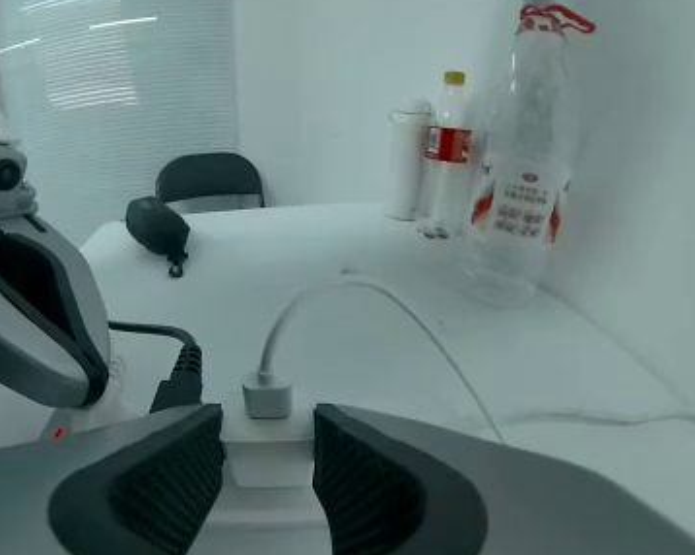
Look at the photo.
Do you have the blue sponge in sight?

No.

Point to the white charger block.

x=266, y=462

